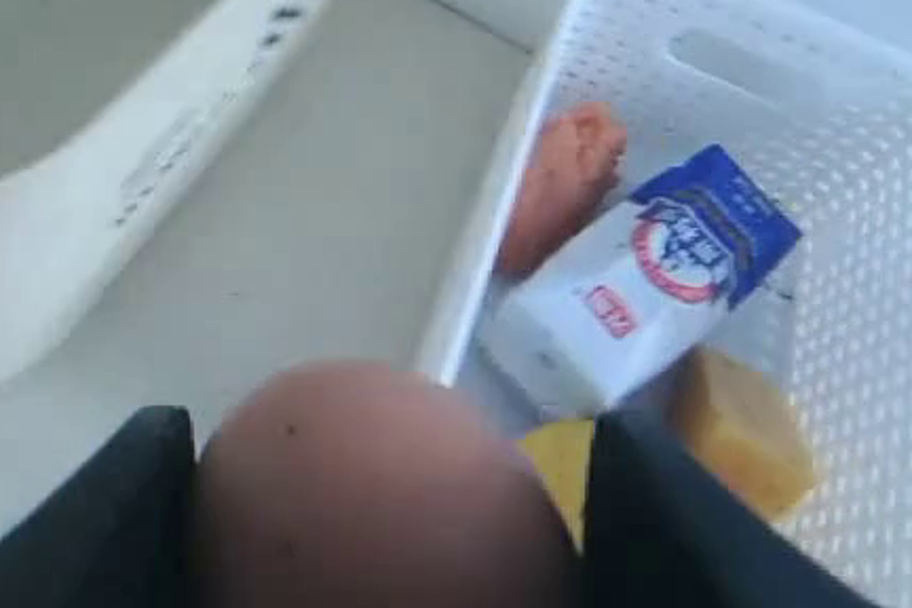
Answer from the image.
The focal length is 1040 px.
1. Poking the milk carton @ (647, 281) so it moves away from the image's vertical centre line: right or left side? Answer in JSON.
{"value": "left"}
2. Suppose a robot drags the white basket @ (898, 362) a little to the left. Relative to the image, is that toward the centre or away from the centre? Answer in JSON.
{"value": "toward the centre"}
